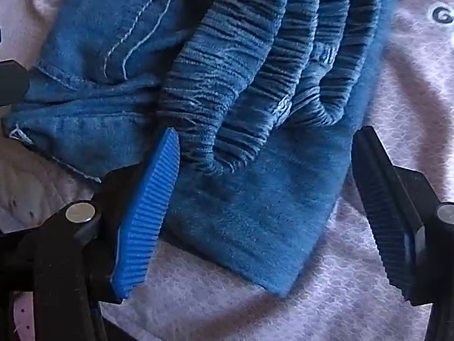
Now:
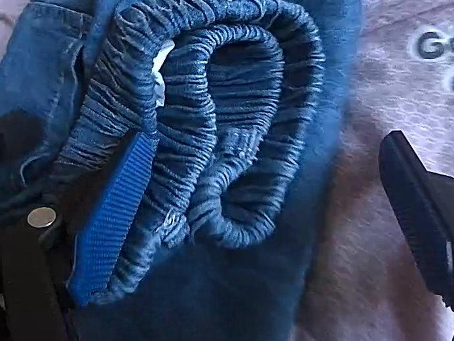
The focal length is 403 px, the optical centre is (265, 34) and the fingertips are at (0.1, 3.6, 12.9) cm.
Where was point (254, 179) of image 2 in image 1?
[328, 81]
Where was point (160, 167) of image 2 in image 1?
[269, 67]
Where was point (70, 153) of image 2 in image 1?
[189, 53]
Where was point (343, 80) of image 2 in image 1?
[385, 26]
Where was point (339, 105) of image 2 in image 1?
[382, 41]
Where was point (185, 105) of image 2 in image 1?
[298, 19]
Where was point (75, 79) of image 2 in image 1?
out of view
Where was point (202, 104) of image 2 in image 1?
[311, 19]
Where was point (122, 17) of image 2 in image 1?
out of view
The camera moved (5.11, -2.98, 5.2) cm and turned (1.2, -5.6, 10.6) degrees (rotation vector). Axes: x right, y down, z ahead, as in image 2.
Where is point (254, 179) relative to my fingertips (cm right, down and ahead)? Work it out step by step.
Same point in image 1: (328, 81)
Lens distortion: small
Without the rotation = (328, 81) rotated by (-1.2, 5.6, -10.6) degrees = (378, 74)
Shift in x = 378 - 254 = 124 px
Pixels from centre = 378 - 265 = 113 px
Depth = (focal length · move right - pixels from centre · move ahead) / shift = (403 · 5.11 - 113 · 5.2) / 124 = (2059.33 - 587.6) / 124 = 1471.73 / 124 = 11.9 cm
Right of the camera ≈ -0.3 cm
Down from the camera ≈ 4.5 cm
From the fingertips = (right, down, depth) - fingertips = (-0.3, 4.5, 11.9) - (0.1, 3.6, 12.9) = (-0.4, 0.9, -1.0) cm
Would the fingertips close on that exact spot? yes
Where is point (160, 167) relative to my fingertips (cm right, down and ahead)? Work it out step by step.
Same point in image 1: (269, 67)
Lens distortion: large, but it has little effect on this depth
Without the rotation = (269, 67) rotated by (-1.2, 5.6, -10.6) degrees = (315, 71)
Shift in x = 315 - 160 = 155 px
Pixels from centre = 315 - 265 = 50 px
Depth = (focal length · move right - pixels from centre · move ahead) / shift = (403 · 5.11 - 50 · 5.2) / 155 = (2059.33 - 260) / 155 = 1799.33 / 155 = 11.6 cm
Right of the camera ≈ -3.2 cm
Down from the camera ≈ 4.1 cm
From the fingertips = (right, down, depth) - fingertips = (-3.2, 4.1, 11.6) - (0.1, 3.6, 12.9) = (-3.3, 0.5, -1.3) cm
Would the fingertips close on that exact spot? maybe
